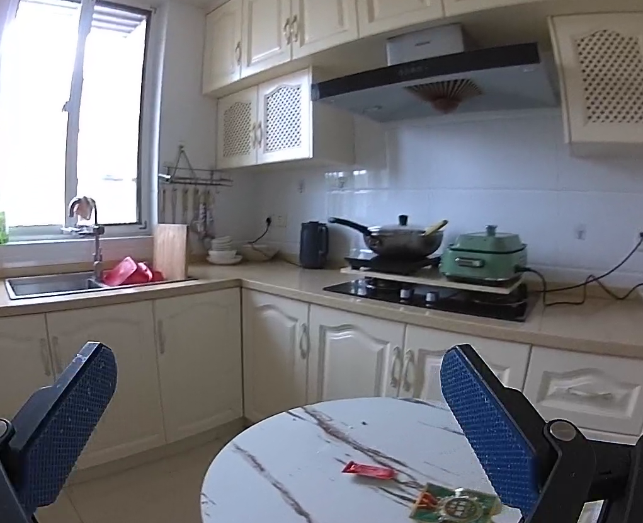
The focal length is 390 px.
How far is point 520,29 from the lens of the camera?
3.482 feet

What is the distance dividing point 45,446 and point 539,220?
166.7 cm

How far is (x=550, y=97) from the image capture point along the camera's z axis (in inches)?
45.18

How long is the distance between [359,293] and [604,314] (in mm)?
913

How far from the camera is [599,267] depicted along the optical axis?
1260 millimetres

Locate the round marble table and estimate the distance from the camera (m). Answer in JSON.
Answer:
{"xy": [312, 522], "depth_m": 0.437}

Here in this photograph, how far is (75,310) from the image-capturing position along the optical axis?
3.761ft

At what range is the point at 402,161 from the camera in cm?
179.9

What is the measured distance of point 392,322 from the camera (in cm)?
125.0

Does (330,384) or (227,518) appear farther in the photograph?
(330,384)

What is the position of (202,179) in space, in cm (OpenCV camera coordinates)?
(-69.3, -47.7, 216.7)

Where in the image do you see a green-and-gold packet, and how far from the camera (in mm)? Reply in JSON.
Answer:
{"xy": [455, 510], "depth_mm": 443}

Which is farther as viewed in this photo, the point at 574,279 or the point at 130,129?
the point at 130,129

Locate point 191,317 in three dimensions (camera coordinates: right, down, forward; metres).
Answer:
(-0.535, 0.238, 1.548)

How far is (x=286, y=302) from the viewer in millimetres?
1566

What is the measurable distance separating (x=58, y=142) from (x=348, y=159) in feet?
5.047

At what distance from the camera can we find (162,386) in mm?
1463

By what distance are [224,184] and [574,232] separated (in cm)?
191.2

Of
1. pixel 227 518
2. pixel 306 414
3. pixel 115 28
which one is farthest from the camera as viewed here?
pixel 115 28

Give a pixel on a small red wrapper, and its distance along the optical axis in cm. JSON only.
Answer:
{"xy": [368, 470], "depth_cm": 55.4}
